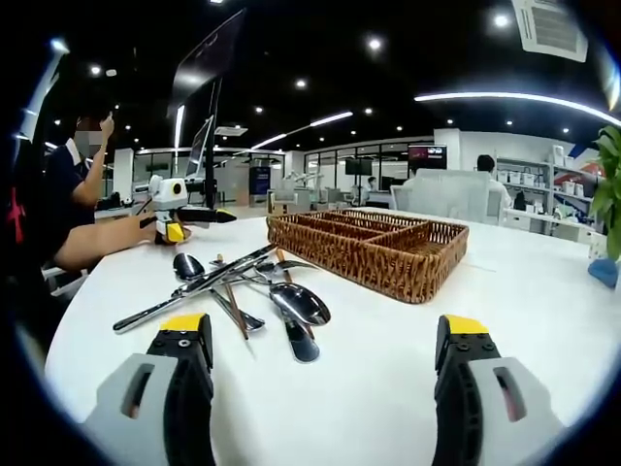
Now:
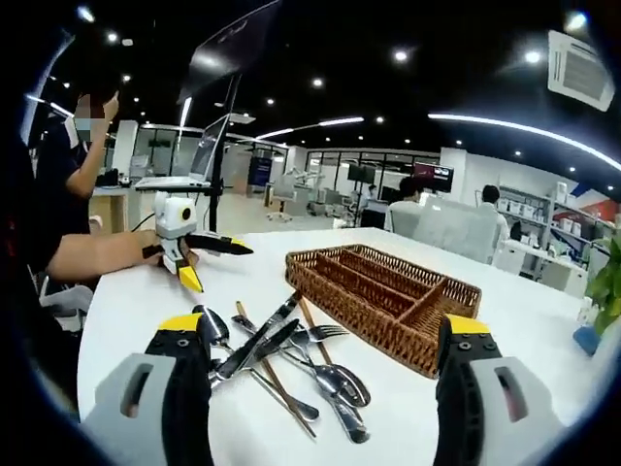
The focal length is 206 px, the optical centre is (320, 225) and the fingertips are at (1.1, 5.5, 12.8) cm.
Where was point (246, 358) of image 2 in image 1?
[210, 281]
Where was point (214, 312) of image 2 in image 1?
[194, 257]
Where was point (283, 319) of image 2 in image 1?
[255, 258]
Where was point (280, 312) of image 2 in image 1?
[254, 254]
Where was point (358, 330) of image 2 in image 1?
[328, 264]
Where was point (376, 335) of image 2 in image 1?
[345, 264]
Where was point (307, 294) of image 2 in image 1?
[284, 246]
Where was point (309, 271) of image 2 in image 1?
[283, 222]
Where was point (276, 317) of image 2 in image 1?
[248, 257]
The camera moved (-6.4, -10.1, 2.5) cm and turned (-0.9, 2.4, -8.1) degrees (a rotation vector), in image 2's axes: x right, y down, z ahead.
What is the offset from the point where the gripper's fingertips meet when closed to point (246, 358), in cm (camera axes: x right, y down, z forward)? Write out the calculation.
Same point in image 1: (210, 281)
Lens distortion: too large to triangulate
Depth by eye ≈ 17.5 cm
Right of the camera ≈ -7.9 cm
Down from the camera ≈ 14.3 cm
From the fingertips = (right, down, depth) − fingertips = (-7.9, 14.3, 17.5) − (1.1, 5.5, 12.8) = (-9.0, 8.8, 4.7) cm
Would closing now pinch that exact spot? no
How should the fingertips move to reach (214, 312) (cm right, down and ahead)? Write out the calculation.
Same point in image 1: (194, 257)
Lens distortion: too large to triangulate
Depth by eye ≈ 23.4 cm
Right of the camera ≈ -14.4 cm
Down from the camera ≈ 11.8 cm
From the fingertips = (right, down, depth) − fingertips = (-14.4, 11.8, 23.4) − (1.1, 5.5, 12.8) = (-15.5, 6.3, 10.6) cm
Would closing now pinch that exact spot? no
